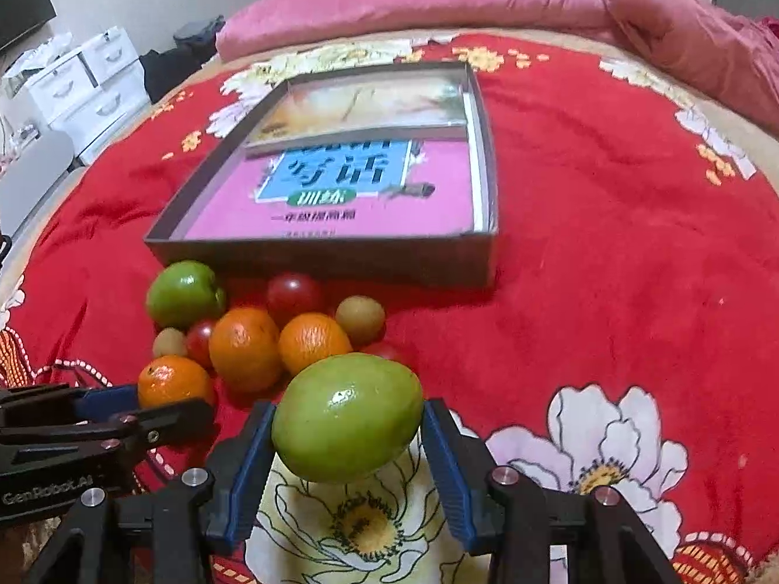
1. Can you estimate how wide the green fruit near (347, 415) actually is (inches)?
About 1.7 in.
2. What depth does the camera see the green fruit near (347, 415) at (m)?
About 0.098 m.
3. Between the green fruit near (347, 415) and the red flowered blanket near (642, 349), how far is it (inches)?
About 5.7 in.
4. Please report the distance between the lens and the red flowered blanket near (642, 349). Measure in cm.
About 12.9 cm.
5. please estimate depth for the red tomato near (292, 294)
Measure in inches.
About 7.2 in.
